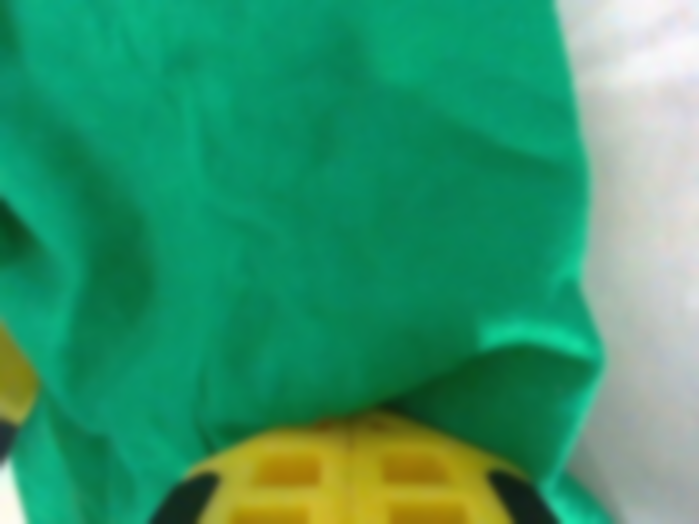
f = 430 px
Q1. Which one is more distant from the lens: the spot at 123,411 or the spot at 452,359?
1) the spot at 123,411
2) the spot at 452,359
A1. 1)

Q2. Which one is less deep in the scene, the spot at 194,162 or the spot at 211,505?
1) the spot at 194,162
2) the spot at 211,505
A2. 2)

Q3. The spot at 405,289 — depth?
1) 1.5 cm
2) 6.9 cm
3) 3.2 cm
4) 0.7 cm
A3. 2)

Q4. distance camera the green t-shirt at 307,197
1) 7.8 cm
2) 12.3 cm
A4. 1)

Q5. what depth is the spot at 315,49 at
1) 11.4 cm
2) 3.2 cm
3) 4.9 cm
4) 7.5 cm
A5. 4)

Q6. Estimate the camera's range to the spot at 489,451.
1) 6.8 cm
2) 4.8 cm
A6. 1)

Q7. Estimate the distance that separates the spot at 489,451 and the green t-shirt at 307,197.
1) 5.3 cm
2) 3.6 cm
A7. 1)

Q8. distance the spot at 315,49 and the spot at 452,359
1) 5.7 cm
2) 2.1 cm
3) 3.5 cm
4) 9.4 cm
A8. 1)

